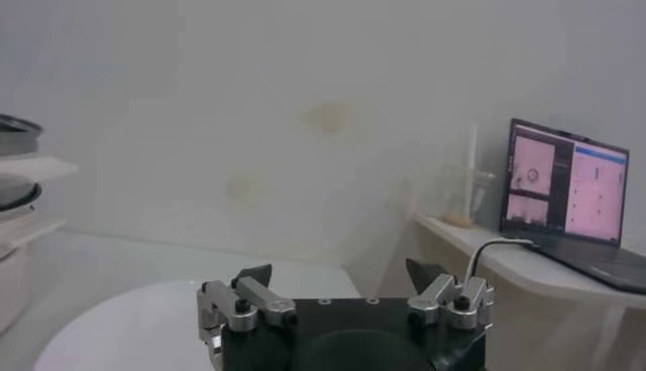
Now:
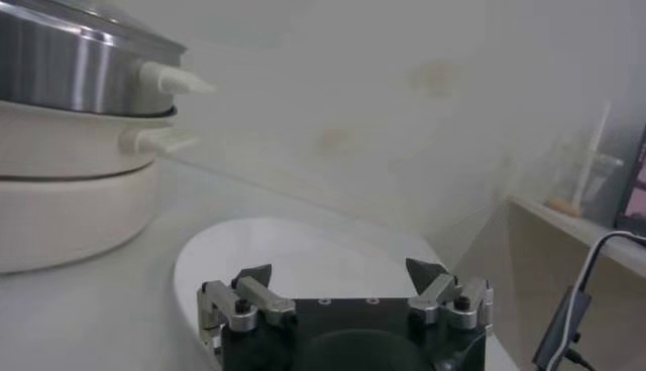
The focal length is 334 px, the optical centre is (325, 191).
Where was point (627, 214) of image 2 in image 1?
[508, 218]
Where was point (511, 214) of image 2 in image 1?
[417, 232]
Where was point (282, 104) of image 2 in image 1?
[179, 159]
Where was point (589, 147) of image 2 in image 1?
[468, 165]
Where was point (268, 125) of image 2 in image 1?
[169, 182]
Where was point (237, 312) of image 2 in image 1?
on the gripper
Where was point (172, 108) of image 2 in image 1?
[34, 190]
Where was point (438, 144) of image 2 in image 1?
[339, 178]
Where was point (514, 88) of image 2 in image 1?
[398, 119]
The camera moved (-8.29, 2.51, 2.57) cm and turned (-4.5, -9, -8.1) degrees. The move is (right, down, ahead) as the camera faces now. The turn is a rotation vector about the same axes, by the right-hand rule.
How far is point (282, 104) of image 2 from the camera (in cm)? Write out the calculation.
In image 1: (179, 159)
Lens distortion: small
Corrected for the turn = (179, 159) rotated by (4.5, 9, 8.1) degrees = (244, 119)
Parallax in x = 244 − 282 = -38 px
Pixels from centre = 244 − 325 = -81 px
Depth = (focal length × move right − pixels from centre × move ahead) ÷ parallax = (334 × (-8.29) − (-81) × 2.57) ÷ (-38) = (-2768.86 − (-208.17)) ÷ (-38) = -2560.69 ÷ (-38) = 67.4 cm
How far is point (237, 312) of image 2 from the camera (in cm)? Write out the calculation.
In image 1: it moves with the camera, so can't triangulate
Depth ≈ 14.6 cm
